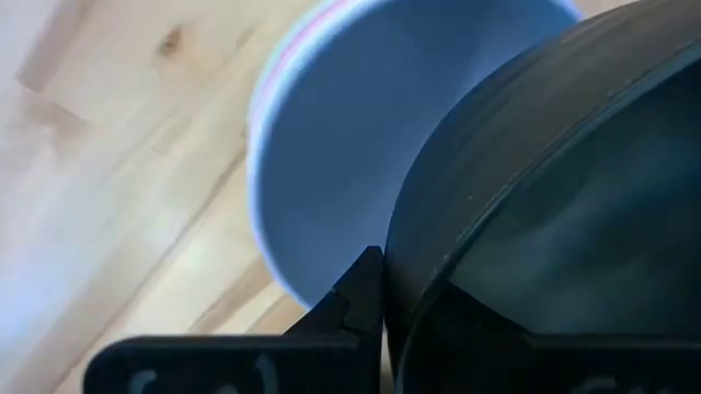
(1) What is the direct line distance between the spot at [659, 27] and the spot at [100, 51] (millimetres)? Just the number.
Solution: 242
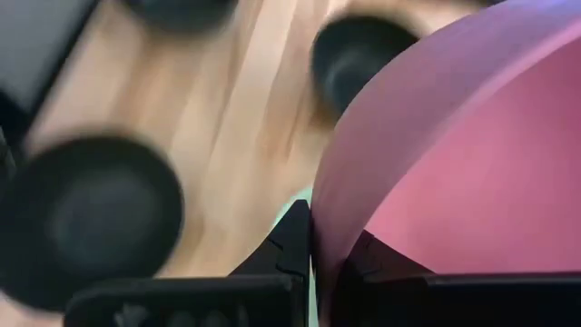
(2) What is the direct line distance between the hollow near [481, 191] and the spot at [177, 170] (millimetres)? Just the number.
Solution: 280
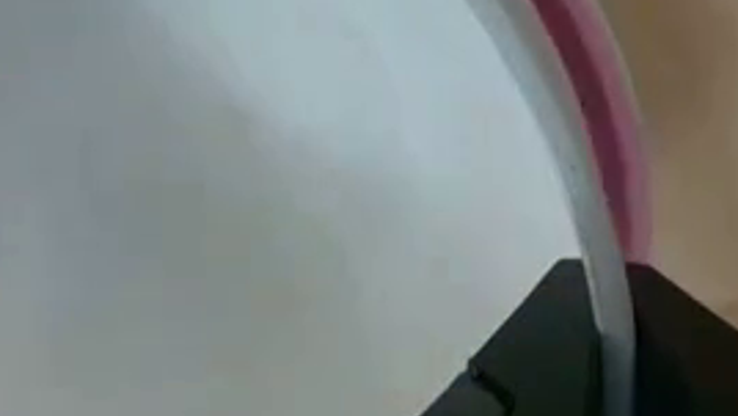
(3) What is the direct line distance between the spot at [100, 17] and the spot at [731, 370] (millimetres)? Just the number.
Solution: 108
